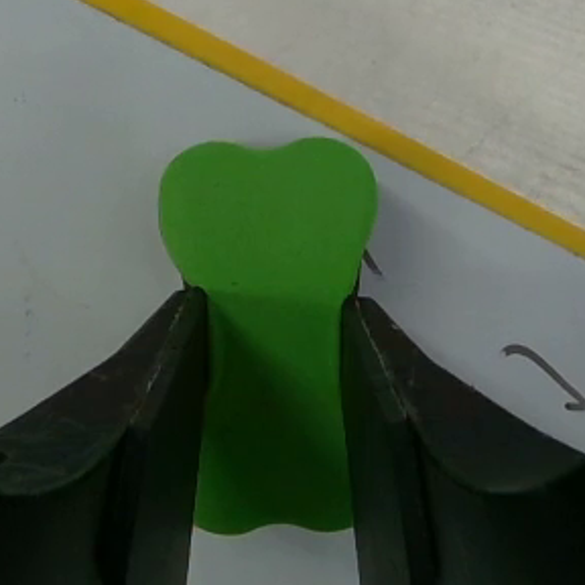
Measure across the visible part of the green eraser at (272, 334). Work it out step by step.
Real size ≈ 6.7 cm
Edge pixels: (265, 151), (281, 522)
Size in pixels = √((281 − 265)² + (522 − 151)²) = 371 px
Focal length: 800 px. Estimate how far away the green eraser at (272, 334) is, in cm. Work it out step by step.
Depth = focal length × real size ÷ size in pixels = 800 × 6.7 ÷ 371 = 14.4 cm
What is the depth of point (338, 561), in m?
0.171
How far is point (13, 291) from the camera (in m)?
0.155
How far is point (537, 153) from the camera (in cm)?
23.9
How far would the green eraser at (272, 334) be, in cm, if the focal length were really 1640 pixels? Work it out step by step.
Depth = focal length × real size ÷ size in pixels = 1640 × 6.7 ÷ 371 = 29.6 cm
